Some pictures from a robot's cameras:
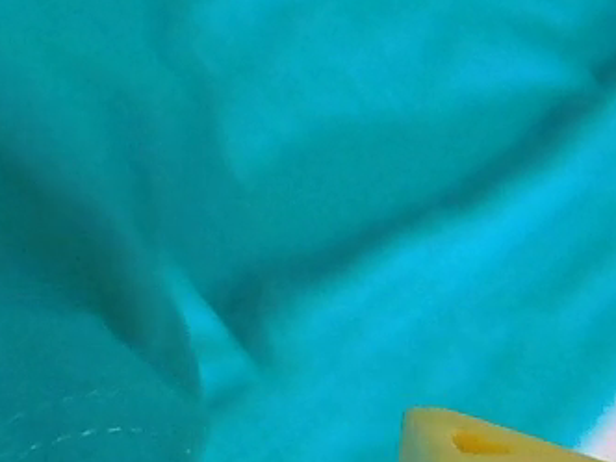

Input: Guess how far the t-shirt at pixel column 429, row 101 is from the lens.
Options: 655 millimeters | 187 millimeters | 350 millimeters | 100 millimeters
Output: 187 millimeters
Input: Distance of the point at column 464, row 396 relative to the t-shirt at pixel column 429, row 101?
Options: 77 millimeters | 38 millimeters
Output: 77 millimeters
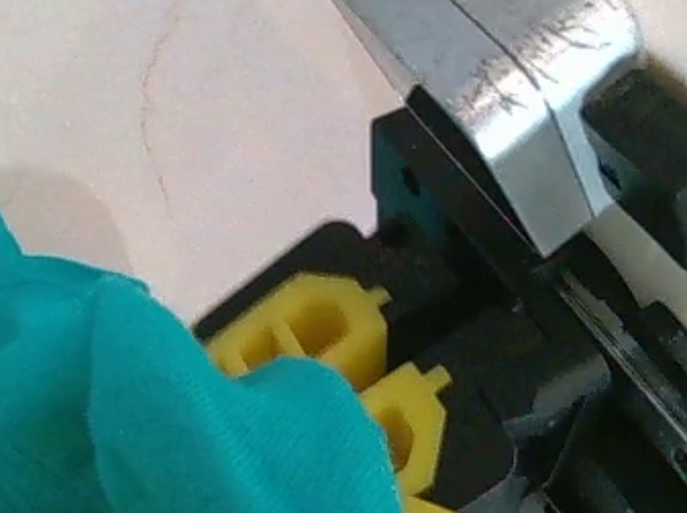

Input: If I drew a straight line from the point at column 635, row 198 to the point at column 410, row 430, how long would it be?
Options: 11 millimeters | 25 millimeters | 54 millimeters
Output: 54 millimeters
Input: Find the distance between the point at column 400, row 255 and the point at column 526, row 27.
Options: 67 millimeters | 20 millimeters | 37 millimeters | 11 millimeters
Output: 67 millimeters
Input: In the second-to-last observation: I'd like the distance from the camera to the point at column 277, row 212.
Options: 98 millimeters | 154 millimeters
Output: 154 millimeters
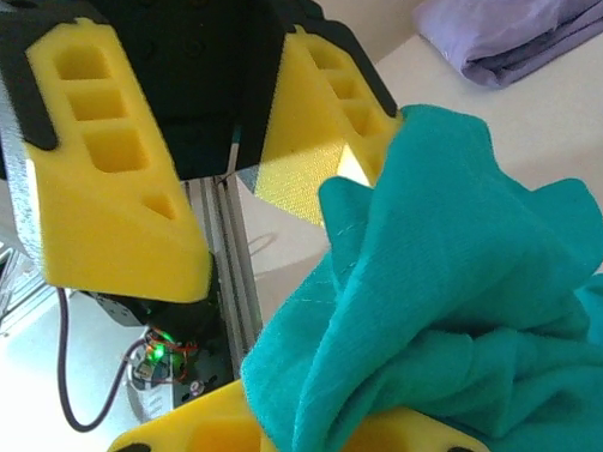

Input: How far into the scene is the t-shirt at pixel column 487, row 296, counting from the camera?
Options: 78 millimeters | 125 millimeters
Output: 78 millimeters
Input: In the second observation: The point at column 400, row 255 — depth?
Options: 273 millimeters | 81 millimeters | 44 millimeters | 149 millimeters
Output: 149 millimeters
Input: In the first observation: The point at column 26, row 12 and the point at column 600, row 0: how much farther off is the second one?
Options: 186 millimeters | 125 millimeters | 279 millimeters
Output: 125 millimeters
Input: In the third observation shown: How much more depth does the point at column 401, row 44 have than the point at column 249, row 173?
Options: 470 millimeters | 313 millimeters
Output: 470 millimeters
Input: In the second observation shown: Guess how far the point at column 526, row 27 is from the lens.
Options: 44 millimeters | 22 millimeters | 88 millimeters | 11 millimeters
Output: 88 millimeters
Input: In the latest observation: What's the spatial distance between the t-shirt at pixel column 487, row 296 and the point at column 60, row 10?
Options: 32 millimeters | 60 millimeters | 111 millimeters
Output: 111 millimeters
